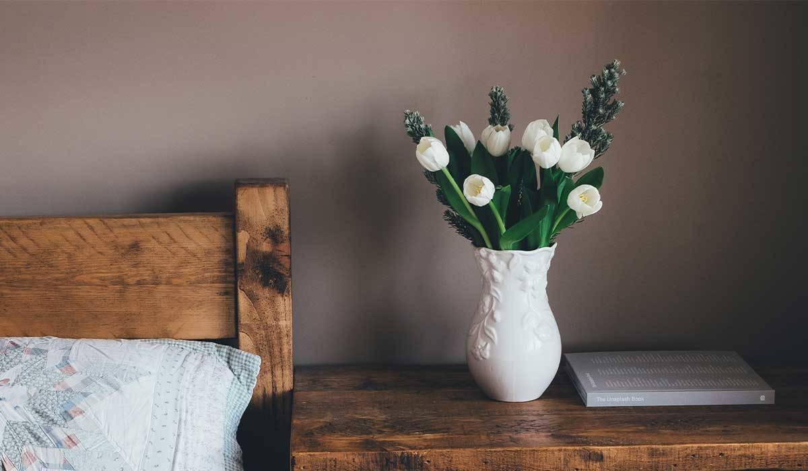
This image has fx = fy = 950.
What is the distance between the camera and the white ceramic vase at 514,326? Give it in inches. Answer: 48.7 in
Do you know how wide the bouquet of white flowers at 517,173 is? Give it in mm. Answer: 233 mm
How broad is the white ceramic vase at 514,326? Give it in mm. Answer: 112 mm
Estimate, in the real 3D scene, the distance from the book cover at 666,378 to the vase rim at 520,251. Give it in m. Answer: 0.282 m
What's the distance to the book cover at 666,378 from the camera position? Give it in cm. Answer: 129.2 cm
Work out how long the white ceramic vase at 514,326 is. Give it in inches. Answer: 7.7 in
